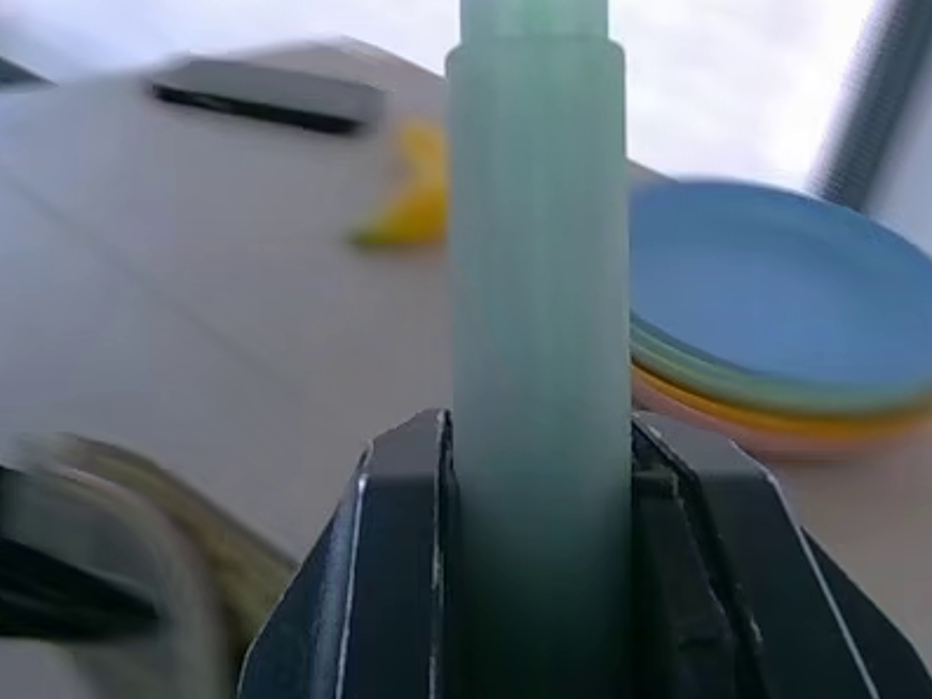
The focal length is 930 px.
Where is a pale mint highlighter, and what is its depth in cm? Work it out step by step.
Pixel: (538, 263)
Edges: (453, 446), (629, 442)
Size in the image = √((629 - 453)² + (446 - 442)²) = 176 px
Real size ≈ 1.5 cm
Distance from the camera = focal length × real size / size in the image = 930 × 1.5 / 176 = 7.9 cm
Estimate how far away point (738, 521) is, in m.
0.071
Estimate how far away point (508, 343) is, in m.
0.077
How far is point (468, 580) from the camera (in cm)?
7.6
